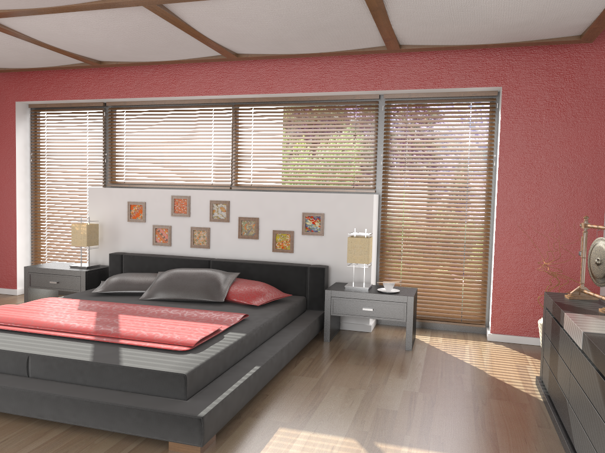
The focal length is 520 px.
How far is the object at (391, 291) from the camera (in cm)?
420.0
